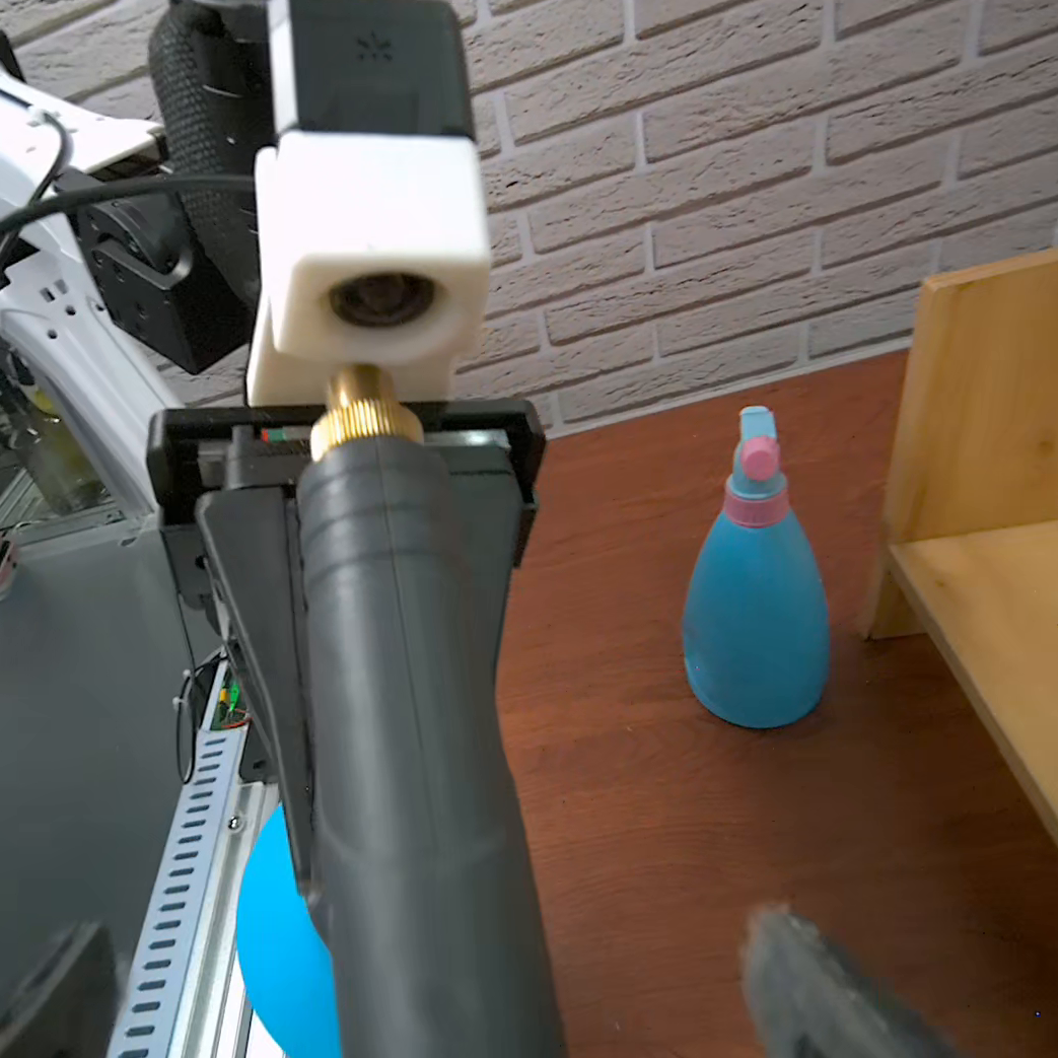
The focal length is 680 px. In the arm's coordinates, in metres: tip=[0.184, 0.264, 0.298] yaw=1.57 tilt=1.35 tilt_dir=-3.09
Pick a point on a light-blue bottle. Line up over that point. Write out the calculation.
Light-blue bottle: pixel (753, 615)
Going straight down, the gripper lands: below the picture
Error right in the picture ≈ 0.128 m
Error up in the picture ≈ 0.238 m
Picture right, in the arm's axes = (cos(yaw), sin(yaw)) = (cos(1.57), sin(1.57)) = (0.001, 1.000)
Picture up, in the arm's axes = (-sin(yaw), cos(yaw)) = (-1.000, 0.001)
Move = error right × picture right + error up × picture up = 0.128 × (0.001, 1.000) + 0.238 × (-1.000, 0.001) = (-0.238, 0.128) m
New position = tip + move = (0.184, 0.264) + (-0.238, 0.128) = (-0.054, 0.392) m
Distance to move = √((-0.238)² + 0.128²) = 0.270 m
Lined up to begin with (within 0.02 m)? 0.270 ≥ 0.02, so no
